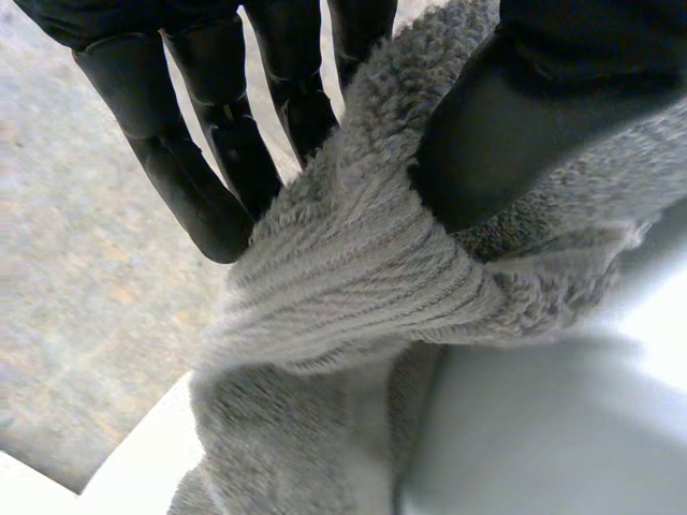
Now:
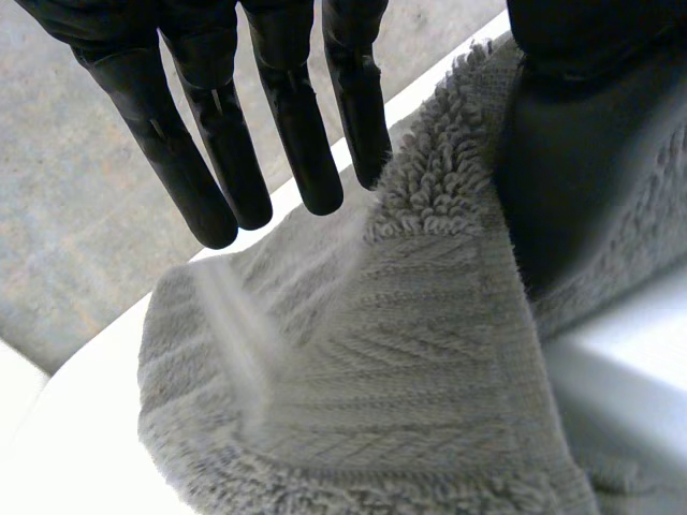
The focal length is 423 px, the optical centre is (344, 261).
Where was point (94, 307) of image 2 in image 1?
[115, 419]
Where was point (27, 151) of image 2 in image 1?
[38, 283]
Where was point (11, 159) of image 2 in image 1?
[24, 293]
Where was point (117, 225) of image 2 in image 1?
[128, 337]
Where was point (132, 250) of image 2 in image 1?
[144, 358]
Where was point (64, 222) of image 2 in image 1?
[78, 342]
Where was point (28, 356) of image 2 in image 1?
[56, 479]
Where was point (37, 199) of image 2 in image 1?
[51, 325]
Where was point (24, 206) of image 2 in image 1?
[40, 334]
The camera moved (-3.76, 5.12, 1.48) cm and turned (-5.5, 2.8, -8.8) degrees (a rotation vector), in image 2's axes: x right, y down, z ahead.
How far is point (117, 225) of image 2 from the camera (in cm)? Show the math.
Match in image 1: (128, 337)
Lens distortion: small
With the camera's turn undone = (128, 337) rotated by (5.5, -2.8, 8.8) degrees = (97, 261)
Disparity in y = 261 − 225 = 36 px
Pixels from centre = 261 − 261 = 0 px
Depth = (focal length × move down − pixels from centre × move ahead) / disparity = (423 × 5.12 − 0 × 1.48) / 36 = (2165.76 − 0) / 36 = 2165.76 / 36 = 60.2 cm
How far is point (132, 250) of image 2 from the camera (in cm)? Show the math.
Match in image 1: (144, 358)
Lens distortion: small
With the camera's turn undone = (144, 358) rotated by (5.5, -2.8, 8.8) degrees = (112, 285)
Disparity in y = 285 − 250 = 35 px
Pixels from centre = 285 − 261 = 24 px
Depth = (focal length × move down − pixels from centre × move ahead) / disparity = (423 × 5.12 − 24 × 1.48) / 35 = (2165.76 − 35.52) / 35 = 2130.24 / 35 = 60.9 cm
